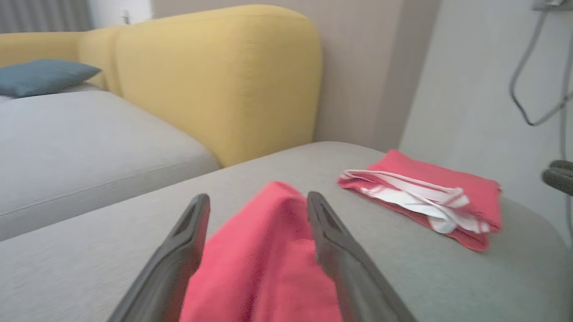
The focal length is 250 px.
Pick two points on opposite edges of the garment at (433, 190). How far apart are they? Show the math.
Real span ≈ 19.0 cm
Edge pixels: (376, 163), (501, 223)
Span in the image = √((501 − 376)² + (223 − 163)²) = 139 px
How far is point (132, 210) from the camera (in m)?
0.352
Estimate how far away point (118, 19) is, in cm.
199.8
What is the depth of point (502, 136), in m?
0.657
